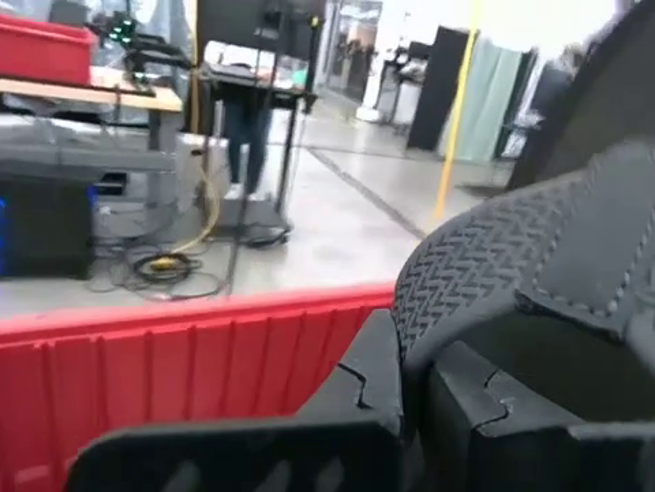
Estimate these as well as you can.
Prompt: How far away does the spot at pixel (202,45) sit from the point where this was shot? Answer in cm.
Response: around 246.5 cm

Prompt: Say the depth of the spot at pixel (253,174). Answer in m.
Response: around 3.021 m

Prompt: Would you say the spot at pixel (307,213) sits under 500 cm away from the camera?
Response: yep

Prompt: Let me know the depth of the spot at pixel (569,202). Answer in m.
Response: around 0.078 m

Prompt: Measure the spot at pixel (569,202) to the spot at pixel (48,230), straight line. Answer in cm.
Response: around 234.5 cm

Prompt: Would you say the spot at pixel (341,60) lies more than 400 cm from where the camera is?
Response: yep

